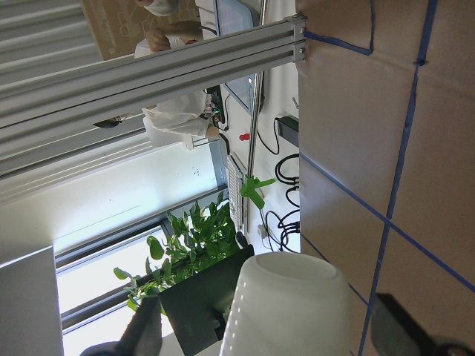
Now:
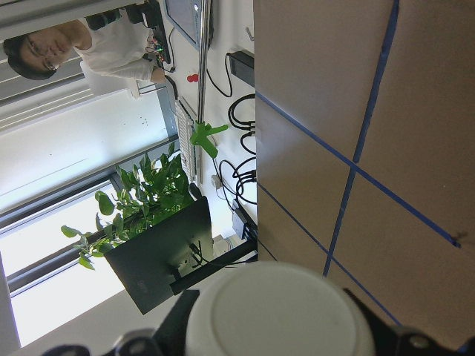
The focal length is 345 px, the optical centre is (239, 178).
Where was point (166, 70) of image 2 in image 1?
[220, 129]
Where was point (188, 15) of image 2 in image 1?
[242, 86]
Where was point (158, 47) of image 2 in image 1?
[215, 109]
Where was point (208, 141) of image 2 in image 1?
[256, 193]
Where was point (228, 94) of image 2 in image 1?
[276, 152]
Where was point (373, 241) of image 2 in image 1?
[409, 294]
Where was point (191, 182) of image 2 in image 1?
[238, 230]
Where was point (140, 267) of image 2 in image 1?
[189, 309]
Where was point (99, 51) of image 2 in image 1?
[162, 110]
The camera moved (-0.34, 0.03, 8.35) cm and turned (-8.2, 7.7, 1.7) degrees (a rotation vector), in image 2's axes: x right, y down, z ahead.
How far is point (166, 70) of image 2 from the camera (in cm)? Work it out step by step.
In image 1: (220, 129)
Lens distortion: small
Without the rotation = (220, 129) rotated by (8.2, -7.7, -1.7) degrees = (169, 77)
Disparity in y = 77 - 70 = 7 px, too small to triangulate
Depth ≈ 119.9 cm
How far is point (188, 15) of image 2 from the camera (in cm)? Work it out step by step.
In image 1: (242, 86)
Lens distortion: small
Without the rotation = (242, 86) rotated by (8.2, -7.7, -1.7) degrees = (191, 30)
Disparity in y = 30 - 15 = 15 px
Pixels from centre = 30 - 178 = -148 px
Depth = (focal length · move down - pixels from centre · move ahead) / disparity = (345 · 0.03 - (-148) · 8.35) / 15 = (10.35 - (-1235.8)) / 15 = 1246.15 / 15 = 83.1 cm
